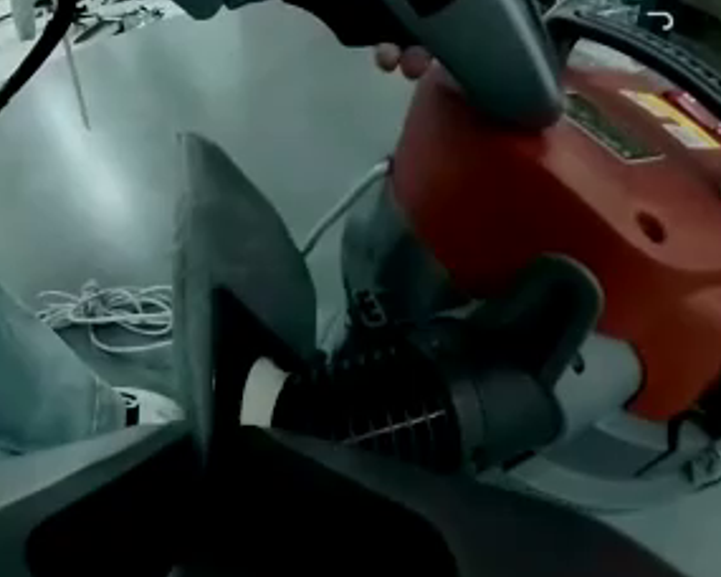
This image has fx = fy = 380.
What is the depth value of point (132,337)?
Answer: Estimated at 20.7 in.
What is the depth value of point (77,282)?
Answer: Estimated at 22.4 in.
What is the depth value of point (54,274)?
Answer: Estimated at 22.4 in.
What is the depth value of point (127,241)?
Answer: Estimated at 25.1 in.
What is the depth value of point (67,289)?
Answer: Estimated at 21.8 in.
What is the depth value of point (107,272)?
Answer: Estimated at 23.3 in.
